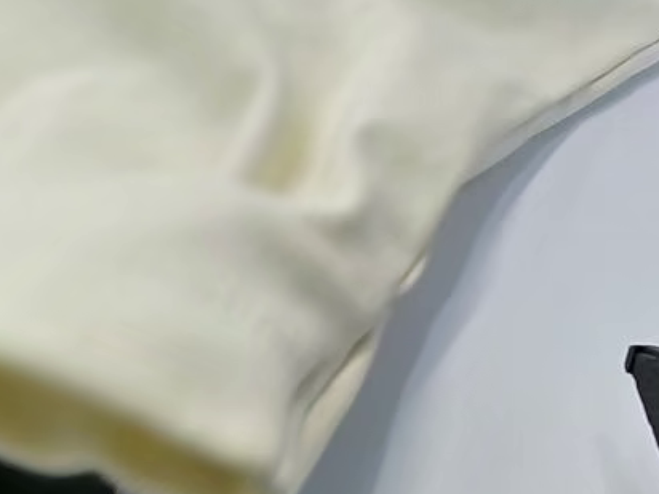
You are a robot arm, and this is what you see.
Query: Please report the distance between the lens and the spot at pixel x=77, y=486. (in centimeters) Answer in JSON.
Result: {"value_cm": 7.6}
Query: Which one is farther, camera-wise: the spot at pixel x=418, y=469 or the spot at pixel x=7, y=378? Answer in JSON.
Result: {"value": "spot at pixel x=418, y=469"}
Query: Kindly provide the distance between the spot at pixel x=552, y=418 and the spot at pixel x=77, y=486. (in centimeters) Answer in JSON.
Result: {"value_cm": 9.4}
Query: Estimate depth: the spot at pixel x=552, y=418. (in centimeters) Answer in JSON.
Result: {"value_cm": 10.3}
Query: Let me know the depth of the spot at pixel x=451, y=493. (in centimeters) Answer in JSON.
Result: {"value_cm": 9.1}
Query: Is the spot at pixel x=570, y=8 nearer to the point the photo was taken from than the spot at pixel x=539, y=477? Answer in JSON.
Result: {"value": false}
